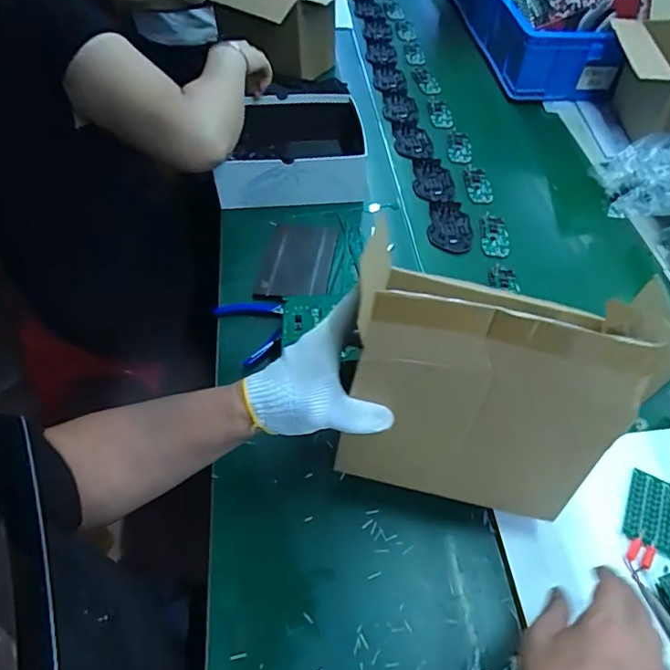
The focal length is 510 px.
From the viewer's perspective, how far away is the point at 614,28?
3.240ft

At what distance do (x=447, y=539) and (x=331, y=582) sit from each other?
12.8 centimetres

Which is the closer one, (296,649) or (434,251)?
(296,649)

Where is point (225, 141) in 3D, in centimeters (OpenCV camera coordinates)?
(-12.8, -23.0, 61.9)

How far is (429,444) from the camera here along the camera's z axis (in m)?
0.460

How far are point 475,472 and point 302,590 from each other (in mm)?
203

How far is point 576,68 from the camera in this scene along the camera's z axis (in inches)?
41.01

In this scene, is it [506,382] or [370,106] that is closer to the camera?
[506,382]

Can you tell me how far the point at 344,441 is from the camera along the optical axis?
1.576 feet

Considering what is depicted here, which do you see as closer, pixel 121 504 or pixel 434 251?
pixel 121 504

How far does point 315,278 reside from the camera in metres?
0.762

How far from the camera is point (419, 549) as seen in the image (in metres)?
0.527

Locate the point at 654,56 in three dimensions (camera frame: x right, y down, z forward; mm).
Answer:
(675, -588, 1041)

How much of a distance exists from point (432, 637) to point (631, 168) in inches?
31.58

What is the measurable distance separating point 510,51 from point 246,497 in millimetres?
1066

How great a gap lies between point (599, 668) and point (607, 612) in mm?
39

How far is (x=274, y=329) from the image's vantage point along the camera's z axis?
27.41 inches

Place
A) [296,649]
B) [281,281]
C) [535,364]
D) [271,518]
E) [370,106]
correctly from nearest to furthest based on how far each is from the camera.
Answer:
[535,364], [296,649], [271,518], [281,281], [370,106]

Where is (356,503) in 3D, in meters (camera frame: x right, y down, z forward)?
(0.025, 0.181, 0.552)

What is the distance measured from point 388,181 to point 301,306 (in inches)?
13.88

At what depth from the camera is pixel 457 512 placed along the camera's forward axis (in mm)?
552

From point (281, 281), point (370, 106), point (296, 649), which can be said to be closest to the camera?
point (296, 649)

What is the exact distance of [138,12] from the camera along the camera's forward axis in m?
1.156
